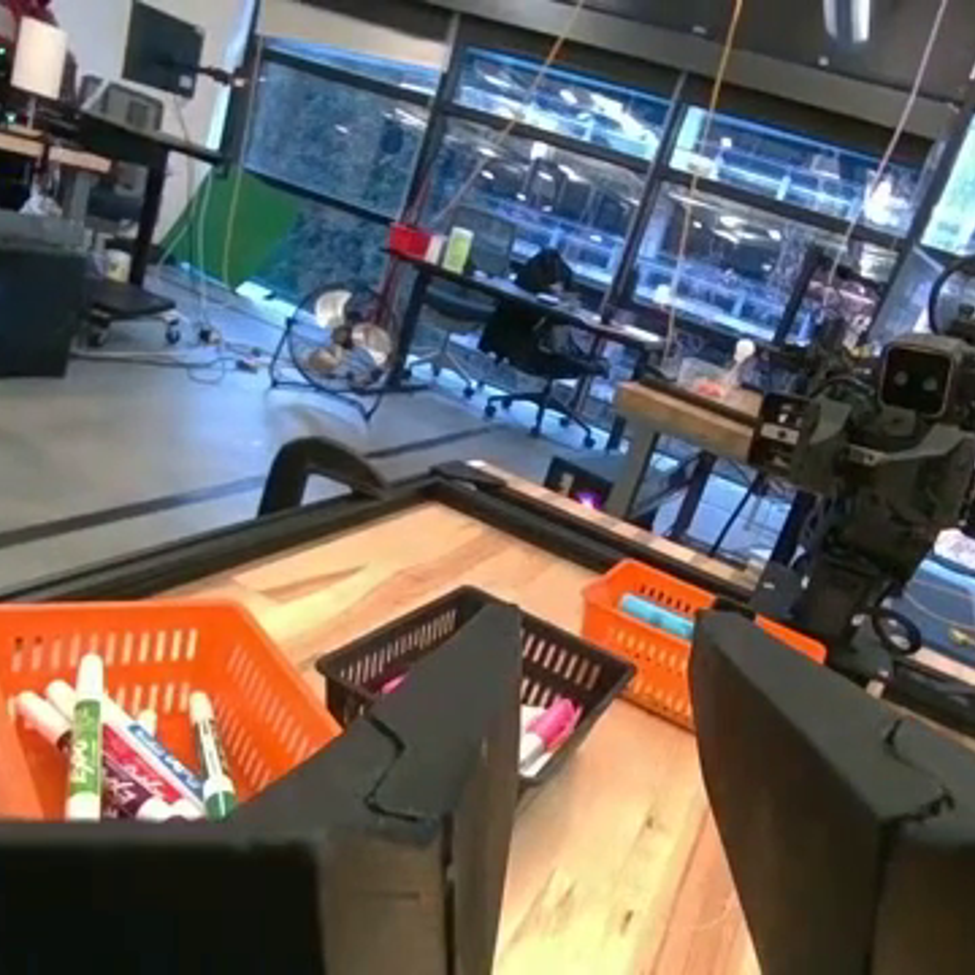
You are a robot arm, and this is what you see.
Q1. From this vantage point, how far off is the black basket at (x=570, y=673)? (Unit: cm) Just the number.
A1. 49

